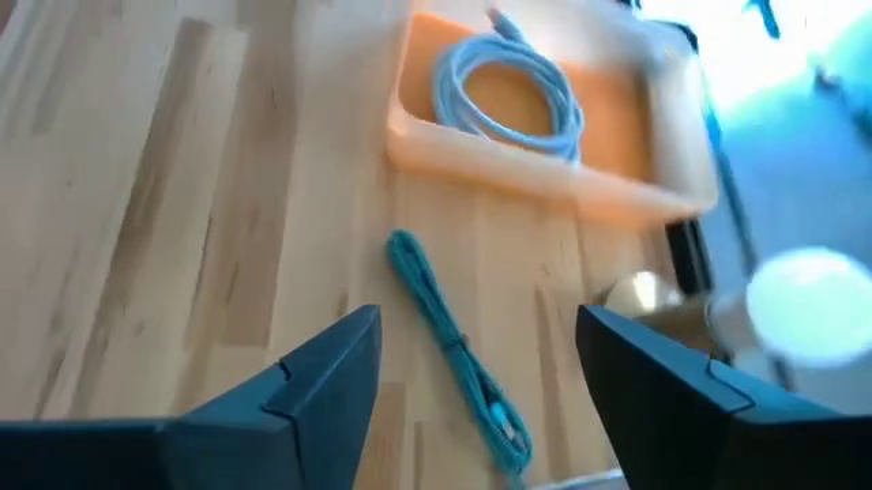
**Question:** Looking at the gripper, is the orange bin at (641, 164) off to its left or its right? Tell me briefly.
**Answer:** Right, that's it.

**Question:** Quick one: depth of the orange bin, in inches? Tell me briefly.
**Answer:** I'd estimate 16.5 inches.

